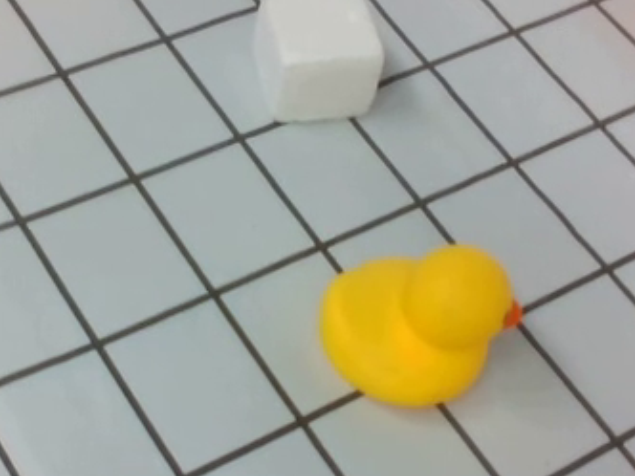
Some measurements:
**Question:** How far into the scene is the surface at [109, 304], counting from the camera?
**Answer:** 34.4 centimeters.

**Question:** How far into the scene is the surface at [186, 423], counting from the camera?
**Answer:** 32.6 centimeters.

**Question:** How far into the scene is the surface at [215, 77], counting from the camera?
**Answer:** 40.8 centimeters.

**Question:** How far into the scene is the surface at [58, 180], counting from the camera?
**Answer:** 36.6 centimeters.

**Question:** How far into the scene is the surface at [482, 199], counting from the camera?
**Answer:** 40.4 centimeters.

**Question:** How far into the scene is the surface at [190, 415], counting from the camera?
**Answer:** 32.8 centimeters.

